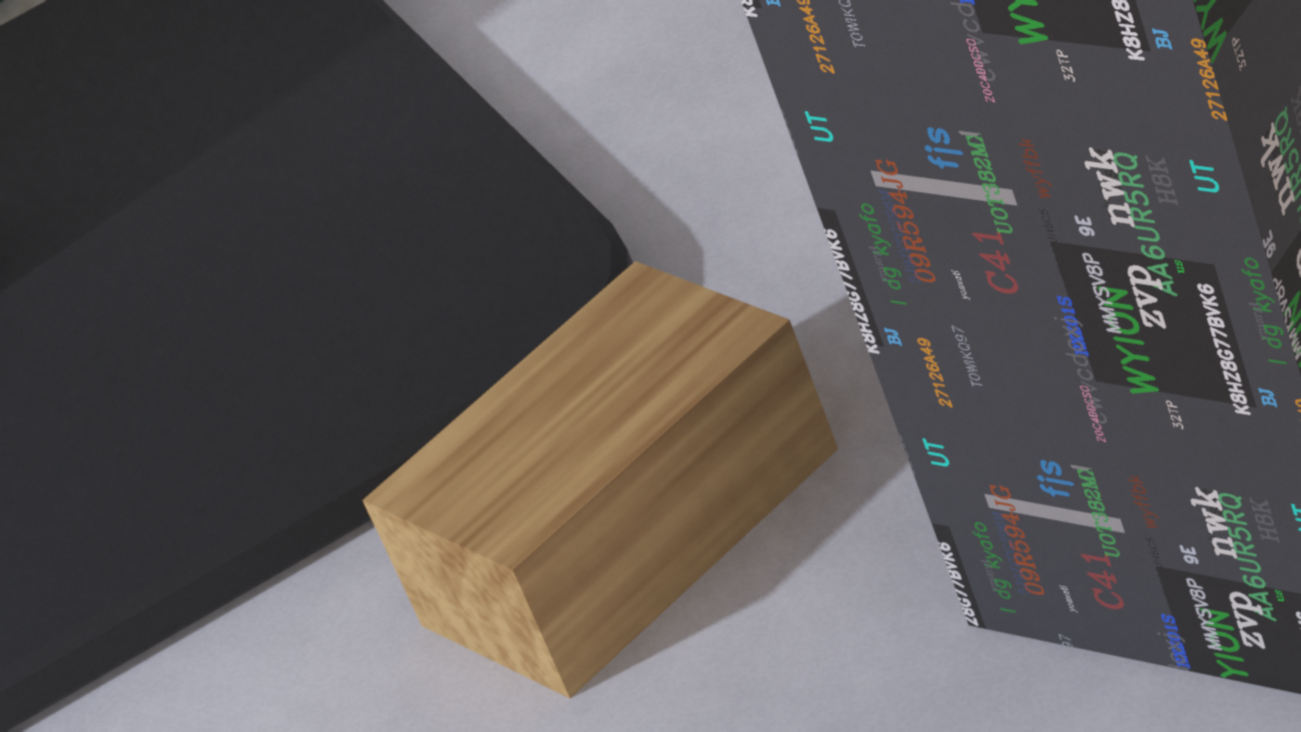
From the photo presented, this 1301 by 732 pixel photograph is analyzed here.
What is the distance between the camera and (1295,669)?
541 mm

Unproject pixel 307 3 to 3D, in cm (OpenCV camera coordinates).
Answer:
(-5.8, -6.1, 73.1)

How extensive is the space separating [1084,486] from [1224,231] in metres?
0.056

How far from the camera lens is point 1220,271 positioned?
0.498m

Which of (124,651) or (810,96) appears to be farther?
(124,651)

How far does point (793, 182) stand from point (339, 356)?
0.075 metres

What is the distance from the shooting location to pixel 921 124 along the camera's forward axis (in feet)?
1.671

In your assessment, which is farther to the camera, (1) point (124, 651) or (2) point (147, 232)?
(2) point (147, 232)

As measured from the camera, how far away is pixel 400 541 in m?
0.595

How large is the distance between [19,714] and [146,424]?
0.054 metres

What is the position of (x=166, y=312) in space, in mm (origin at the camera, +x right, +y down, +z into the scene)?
(-75, -8, 672)

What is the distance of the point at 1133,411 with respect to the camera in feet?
1.719

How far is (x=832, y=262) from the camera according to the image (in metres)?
0.645

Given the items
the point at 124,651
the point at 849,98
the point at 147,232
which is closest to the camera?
the point at 849,98

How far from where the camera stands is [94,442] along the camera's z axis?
0.651 metres

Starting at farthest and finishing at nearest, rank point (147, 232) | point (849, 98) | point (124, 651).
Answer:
1. point (147, 232)
2. point (124, 651)
3. point (849, 98)

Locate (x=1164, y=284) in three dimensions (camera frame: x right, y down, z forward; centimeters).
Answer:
(6.0, -0.9, 50.5)

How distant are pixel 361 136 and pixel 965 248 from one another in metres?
0.194

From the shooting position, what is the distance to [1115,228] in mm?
503

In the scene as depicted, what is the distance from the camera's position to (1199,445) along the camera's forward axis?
1.711 ft

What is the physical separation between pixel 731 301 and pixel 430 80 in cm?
11.3

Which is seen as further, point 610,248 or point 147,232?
point 147,232

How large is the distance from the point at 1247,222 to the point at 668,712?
127mm
